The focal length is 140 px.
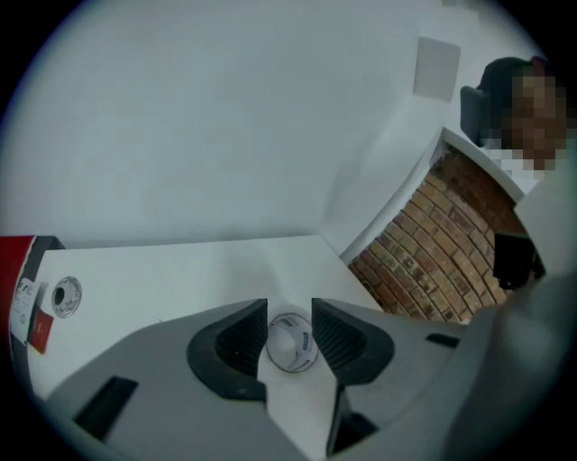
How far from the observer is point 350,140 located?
330 millimetres

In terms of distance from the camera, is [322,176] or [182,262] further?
[322,176]

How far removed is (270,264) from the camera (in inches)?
13.09

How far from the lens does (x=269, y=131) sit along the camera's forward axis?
0.22 m

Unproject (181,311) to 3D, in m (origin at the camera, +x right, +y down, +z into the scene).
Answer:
(-0.173, 0.128, 0.165)

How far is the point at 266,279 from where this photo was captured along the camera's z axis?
294 millimetres

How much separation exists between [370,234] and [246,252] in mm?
560

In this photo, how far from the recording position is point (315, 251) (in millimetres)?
473

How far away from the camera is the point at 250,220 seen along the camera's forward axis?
0.35 m

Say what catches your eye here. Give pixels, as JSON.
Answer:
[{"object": "roll", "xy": [294, 341]}]

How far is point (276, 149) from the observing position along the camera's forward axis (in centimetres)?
25.3

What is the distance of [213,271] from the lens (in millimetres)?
244

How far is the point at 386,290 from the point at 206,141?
83.1cm

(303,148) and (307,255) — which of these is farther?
(307,255)

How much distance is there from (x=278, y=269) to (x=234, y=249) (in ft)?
0.38

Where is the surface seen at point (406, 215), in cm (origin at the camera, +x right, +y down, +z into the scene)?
(52.5, -7.5, 50.4)

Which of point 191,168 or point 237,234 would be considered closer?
point 191,168

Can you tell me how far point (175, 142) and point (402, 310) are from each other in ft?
3.10
